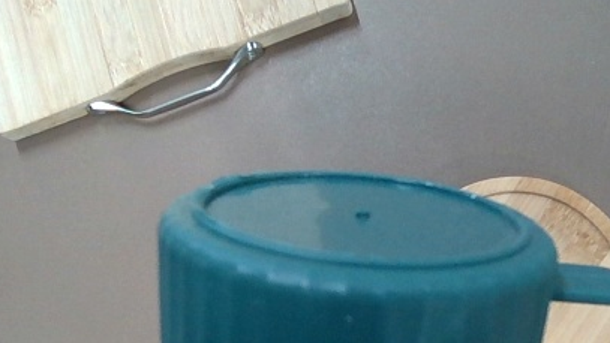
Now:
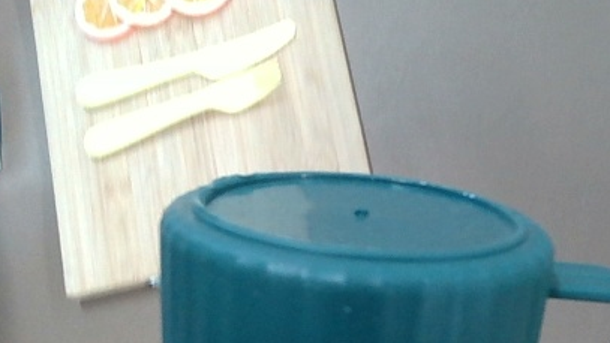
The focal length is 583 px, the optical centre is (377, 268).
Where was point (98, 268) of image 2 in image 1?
[29, 99]
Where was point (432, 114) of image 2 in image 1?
out of view
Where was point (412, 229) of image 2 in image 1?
moved
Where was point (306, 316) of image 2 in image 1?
moved
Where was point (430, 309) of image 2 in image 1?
moved
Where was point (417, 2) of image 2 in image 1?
out of view
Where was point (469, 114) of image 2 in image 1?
out of view
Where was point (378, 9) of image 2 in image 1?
out of view
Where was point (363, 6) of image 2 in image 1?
out of view
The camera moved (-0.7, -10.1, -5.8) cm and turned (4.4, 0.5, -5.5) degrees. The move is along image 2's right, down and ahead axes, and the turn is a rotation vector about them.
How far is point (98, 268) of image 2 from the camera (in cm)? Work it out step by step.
In image 1: (29, 99)
Lens distortion: small
Without the rotation = (29, 99) rotated by (-4.4, -0.5, 5.5) degrees = (45, 114)
Shift in y = 114 − 268 = -154 px
Pixels from centre = 114 − 268 = -154 px
Depth = (focal length × move down − pixels from centre × move ahead) ÷ shift = (583 × (-10.1) − (-154) × (-5.8)) ÷ (-154) = (-5888.3 − 893.2) ÷ (-154) = -6781.5 ÷ (-154) = 44.0 cm
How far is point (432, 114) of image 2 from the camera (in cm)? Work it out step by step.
In image 1: out of view, so can't triangulate
Depth by eye ≈ 43.3 cm
